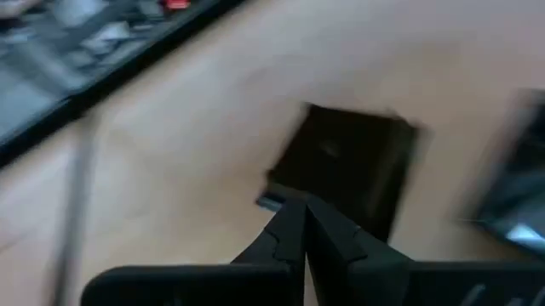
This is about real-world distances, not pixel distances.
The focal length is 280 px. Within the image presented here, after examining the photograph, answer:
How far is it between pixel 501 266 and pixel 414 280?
11 millimetres

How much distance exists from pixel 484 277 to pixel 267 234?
4.7 centimetres

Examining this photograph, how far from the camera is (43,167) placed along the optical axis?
0.766ft

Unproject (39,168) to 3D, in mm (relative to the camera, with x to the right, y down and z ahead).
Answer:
(-202, 11, 235)

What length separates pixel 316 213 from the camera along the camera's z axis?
8.6 cm

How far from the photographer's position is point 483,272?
1.36 inches

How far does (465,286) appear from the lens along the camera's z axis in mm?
35

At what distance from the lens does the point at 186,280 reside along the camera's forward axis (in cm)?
3.5

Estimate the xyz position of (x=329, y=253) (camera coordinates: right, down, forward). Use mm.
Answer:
(14, 25, 71)

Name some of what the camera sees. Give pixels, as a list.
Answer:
- square black mini plate [346,166]

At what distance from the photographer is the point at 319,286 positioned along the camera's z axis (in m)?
0.08

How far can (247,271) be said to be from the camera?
0.115 ft

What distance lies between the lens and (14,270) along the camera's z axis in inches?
6.73

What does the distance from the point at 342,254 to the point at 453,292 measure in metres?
0.03
